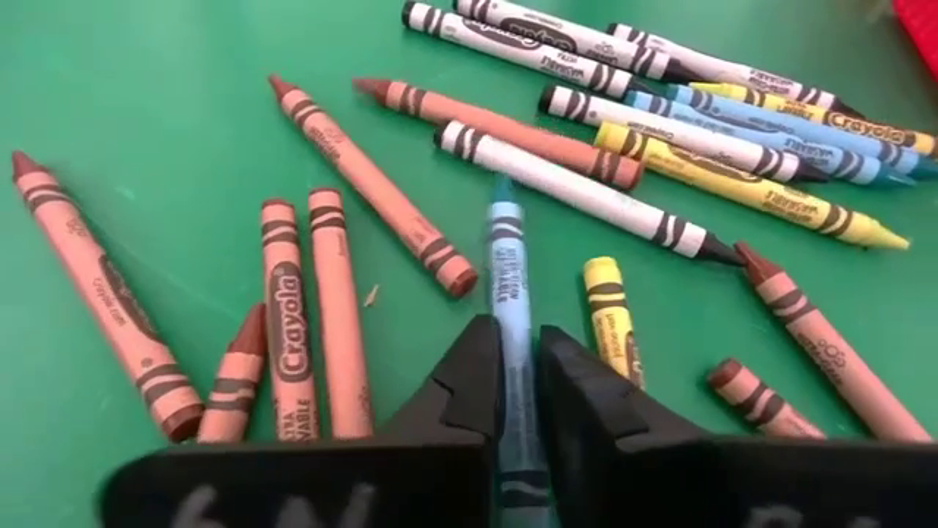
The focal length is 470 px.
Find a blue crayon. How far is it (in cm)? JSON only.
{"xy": [847, 166], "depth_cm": 13.4}
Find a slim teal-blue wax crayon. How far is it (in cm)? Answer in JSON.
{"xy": [522, 467], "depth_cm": 8.7}
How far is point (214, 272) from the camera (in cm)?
10.3
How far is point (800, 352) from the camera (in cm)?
11.2
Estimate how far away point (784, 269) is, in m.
0.12
